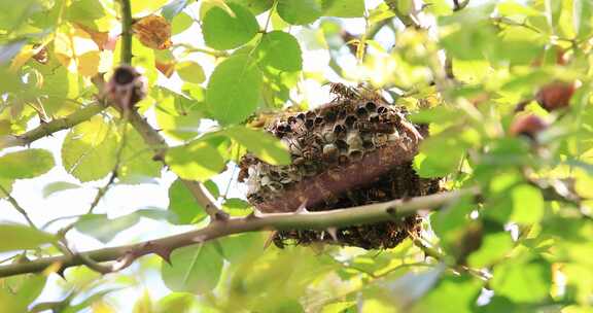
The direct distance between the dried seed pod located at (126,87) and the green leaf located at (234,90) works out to sixteen centimetres.
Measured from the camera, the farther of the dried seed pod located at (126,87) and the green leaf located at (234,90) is the green leaf.
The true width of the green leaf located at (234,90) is three centimetres.
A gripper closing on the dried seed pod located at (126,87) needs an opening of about two centimetres.
